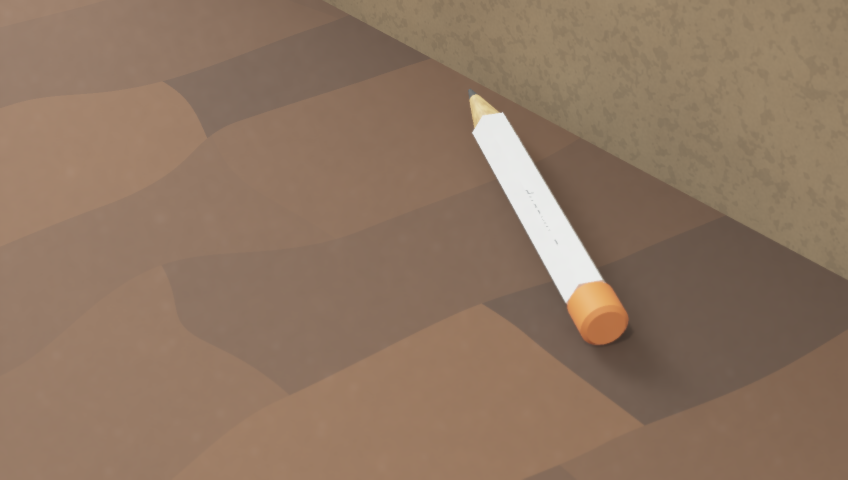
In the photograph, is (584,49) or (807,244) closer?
(807,244)

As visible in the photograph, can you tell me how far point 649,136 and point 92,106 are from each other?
0.150m

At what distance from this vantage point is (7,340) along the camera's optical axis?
30.5 cm

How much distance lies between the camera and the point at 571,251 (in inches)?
12.27

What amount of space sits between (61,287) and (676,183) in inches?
5.85

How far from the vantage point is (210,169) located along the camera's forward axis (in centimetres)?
35.8

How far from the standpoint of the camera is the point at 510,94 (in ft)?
1.256

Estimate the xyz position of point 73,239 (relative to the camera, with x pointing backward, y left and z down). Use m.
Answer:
(-0.335, 0.083, 0.000)

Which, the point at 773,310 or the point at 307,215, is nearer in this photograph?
the point at 773,310

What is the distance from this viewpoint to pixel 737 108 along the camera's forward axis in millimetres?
323

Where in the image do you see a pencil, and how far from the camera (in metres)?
(548, 228), 0.319 metres

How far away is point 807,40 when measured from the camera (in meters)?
0.300

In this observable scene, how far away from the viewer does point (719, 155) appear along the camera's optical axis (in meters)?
0.333

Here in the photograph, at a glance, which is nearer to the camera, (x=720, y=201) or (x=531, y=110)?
(x=720, y=201)

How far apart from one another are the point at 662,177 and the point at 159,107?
0.136 meters

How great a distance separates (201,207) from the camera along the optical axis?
1.130 ft

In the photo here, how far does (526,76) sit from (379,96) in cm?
4.1

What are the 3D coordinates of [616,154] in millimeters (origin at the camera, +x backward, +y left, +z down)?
(-360, -49, -22)
